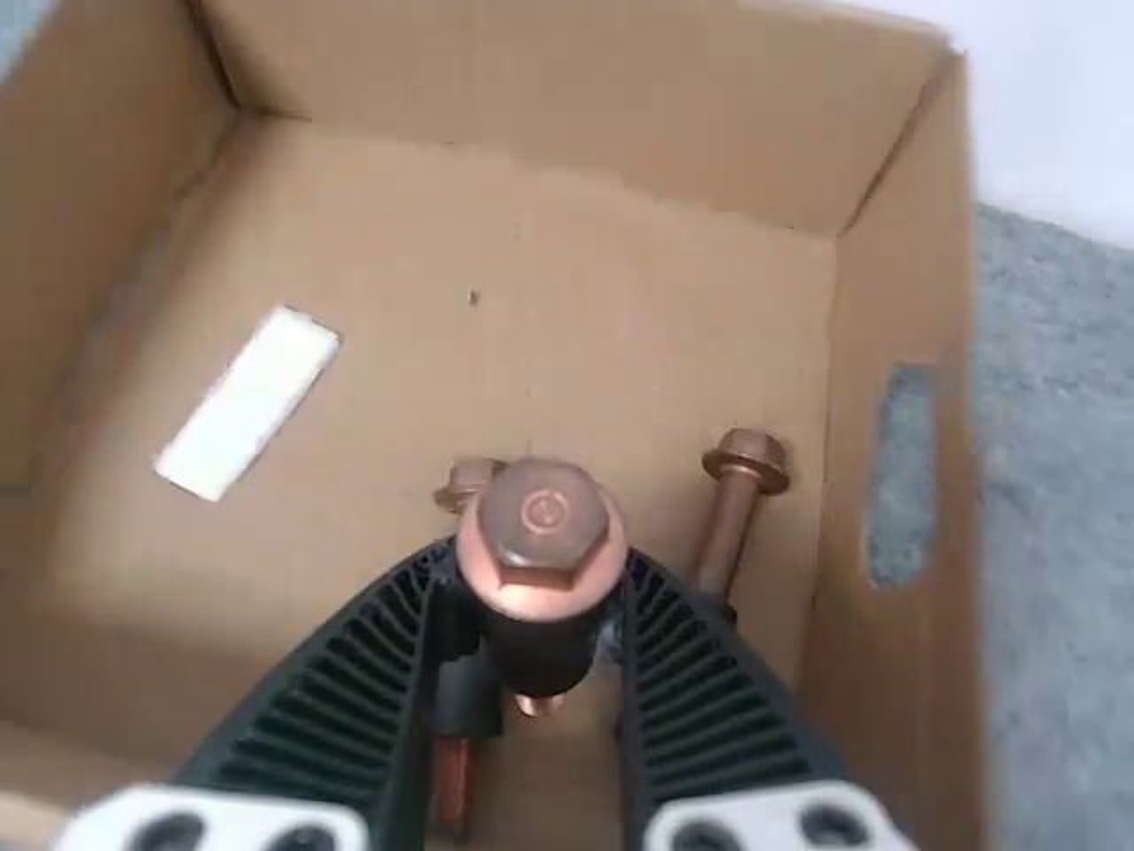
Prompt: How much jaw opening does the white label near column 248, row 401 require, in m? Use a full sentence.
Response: For the white label near column 248, row 401, the width is 0.020 metres.

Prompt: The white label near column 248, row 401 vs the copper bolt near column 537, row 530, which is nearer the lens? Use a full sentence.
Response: Comparing how far the white label near column 248, row 401 and the copper bolt near column 537, row 530 are from the camera, the nearer is the copper bolt.

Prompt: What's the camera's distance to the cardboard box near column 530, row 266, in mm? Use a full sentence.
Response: The estimated depth of the cardboard box near column 530, row 266 from the camera is 224 millimetres.

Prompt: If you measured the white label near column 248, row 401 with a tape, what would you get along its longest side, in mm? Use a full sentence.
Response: The true length of the white label near column 248, row 401, not its pixel size, is 52 millimetres.

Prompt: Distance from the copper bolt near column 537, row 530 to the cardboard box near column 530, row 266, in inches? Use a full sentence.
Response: Taking depth into account, the cardboard box near column 530, row 266 and the copper bolt near column 537, row 530 are 5.2 inches apart.

